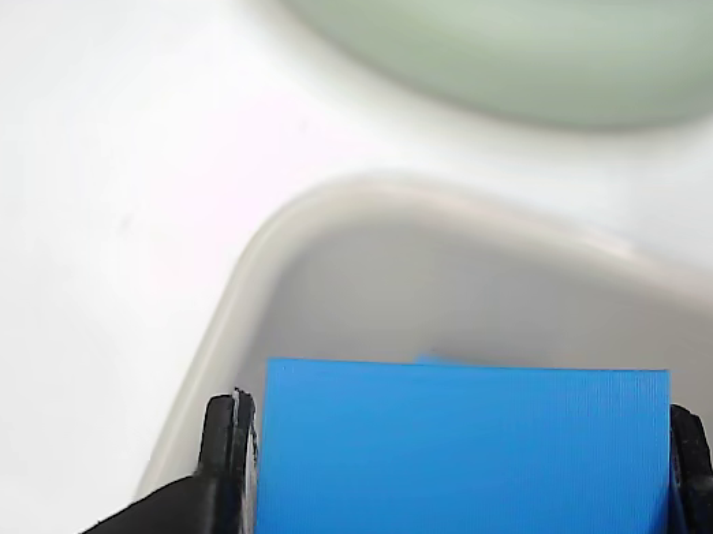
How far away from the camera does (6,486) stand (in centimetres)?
28.2

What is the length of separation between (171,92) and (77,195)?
59 mm

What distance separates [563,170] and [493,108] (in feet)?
0.120

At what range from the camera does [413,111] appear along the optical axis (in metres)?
0.361

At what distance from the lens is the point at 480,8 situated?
36.6 cm

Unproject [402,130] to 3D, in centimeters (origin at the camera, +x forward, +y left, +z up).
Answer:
(35.8, -1.7, 5.2)

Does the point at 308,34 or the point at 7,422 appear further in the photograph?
the point at 308,34

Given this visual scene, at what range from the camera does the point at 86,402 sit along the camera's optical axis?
0.303 metres

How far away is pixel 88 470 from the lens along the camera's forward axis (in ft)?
0.949

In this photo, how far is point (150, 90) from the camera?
37.0 centimetres

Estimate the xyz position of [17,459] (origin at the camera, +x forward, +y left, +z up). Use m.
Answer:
(0.288, 0.113, -0.064)

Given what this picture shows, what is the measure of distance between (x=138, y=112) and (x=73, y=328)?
0.318 feet

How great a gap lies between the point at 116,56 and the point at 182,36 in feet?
0.096

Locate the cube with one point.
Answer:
(460, 477)

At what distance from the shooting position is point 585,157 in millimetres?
352

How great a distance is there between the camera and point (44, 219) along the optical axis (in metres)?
0.340

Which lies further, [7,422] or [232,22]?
[232,22]
